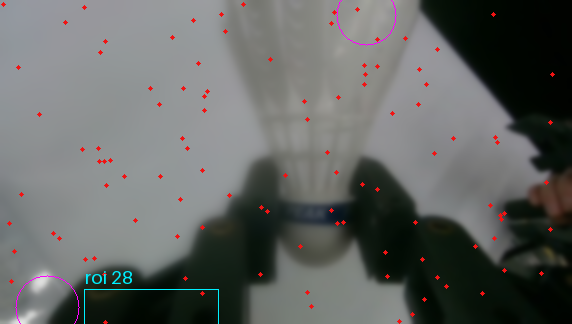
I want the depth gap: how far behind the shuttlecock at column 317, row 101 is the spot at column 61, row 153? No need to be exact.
0.15 metres
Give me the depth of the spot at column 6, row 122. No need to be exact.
0.22 metres
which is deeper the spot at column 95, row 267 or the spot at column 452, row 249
the spot at column 95, row 267
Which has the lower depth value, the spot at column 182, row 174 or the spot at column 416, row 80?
the spot at column 182, row 174
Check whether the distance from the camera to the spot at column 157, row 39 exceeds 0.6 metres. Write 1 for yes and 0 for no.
0
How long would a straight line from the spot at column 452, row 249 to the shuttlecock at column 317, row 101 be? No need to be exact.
0.05 metres
